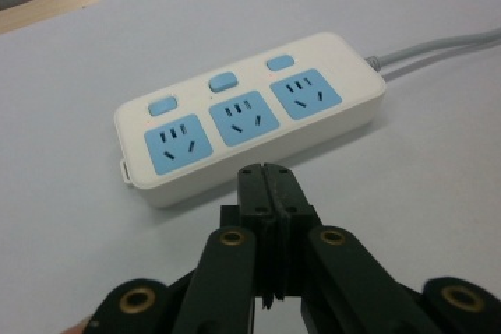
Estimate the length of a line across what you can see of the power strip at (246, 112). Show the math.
Physical size ≈ 16.7 cm
Edges: (122, 164), (366, 63)
Size in pixels = √((366 − 122)² + (164 − 63)²) = 264 px
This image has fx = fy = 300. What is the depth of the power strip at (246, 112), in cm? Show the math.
Distance = focal length × physical size / size in pixels = 300 × 16.7 / 264 = 19.0 cm
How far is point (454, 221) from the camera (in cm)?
17.2
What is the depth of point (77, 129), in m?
0.228
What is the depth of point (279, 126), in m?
0.177
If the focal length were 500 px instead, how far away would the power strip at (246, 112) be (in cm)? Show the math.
Distance = focal length × physical size / size in pixels = 500 × 16.7 / 264 = 31.6 cm
